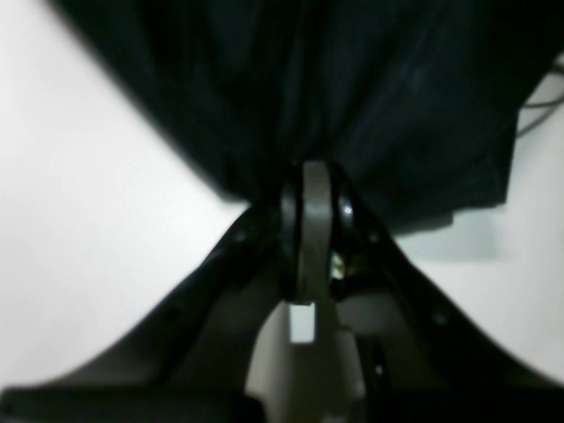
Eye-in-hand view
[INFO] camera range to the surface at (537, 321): 14.7 centimetres.
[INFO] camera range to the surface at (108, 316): 10.7 centimetres.
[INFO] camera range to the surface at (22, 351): 10.1 centimetres.
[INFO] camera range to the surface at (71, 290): 10.6 centimetres.
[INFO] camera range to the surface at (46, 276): 10.6 centimetres.
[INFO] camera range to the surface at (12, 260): 10.5 centimetres.
